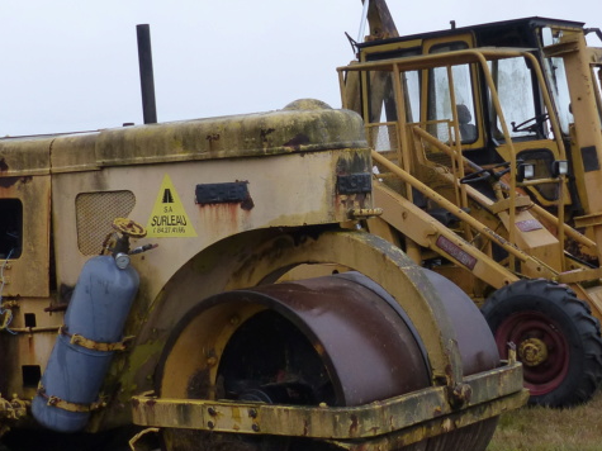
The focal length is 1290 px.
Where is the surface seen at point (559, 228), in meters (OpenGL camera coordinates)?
(1.65, -0.02, -8.18)

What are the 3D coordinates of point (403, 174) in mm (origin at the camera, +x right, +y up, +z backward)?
(641, 320, -8050)

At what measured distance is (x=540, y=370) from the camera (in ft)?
24.5

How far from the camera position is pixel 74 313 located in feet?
17.0

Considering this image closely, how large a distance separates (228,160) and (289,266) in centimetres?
55

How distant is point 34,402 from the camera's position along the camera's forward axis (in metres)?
5.32

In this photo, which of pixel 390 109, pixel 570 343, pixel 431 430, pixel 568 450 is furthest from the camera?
pixel 390 109

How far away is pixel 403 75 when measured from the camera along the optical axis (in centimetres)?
876

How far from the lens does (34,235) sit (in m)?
5.65

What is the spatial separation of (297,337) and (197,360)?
411 millimetres

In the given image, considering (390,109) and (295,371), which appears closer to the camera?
(295,371)

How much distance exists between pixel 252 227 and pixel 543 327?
9.91 feet

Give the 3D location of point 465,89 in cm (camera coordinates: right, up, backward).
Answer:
(119, 98, -928)

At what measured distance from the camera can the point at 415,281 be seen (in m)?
4.90

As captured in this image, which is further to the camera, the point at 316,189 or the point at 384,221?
the point at 384,221

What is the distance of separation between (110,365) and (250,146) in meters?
1.08

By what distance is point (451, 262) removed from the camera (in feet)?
27.3

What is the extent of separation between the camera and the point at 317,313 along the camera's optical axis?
4675 mm

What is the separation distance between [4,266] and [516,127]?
4.51 m

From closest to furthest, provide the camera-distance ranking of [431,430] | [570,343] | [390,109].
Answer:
1. [431,430]
2. [570,343]
3. [390,109]

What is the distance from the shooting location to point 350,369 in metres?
4.56

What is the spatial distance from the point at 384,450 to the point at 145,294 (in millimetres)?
1267

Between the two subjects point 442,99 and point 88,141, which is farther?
point 442,99
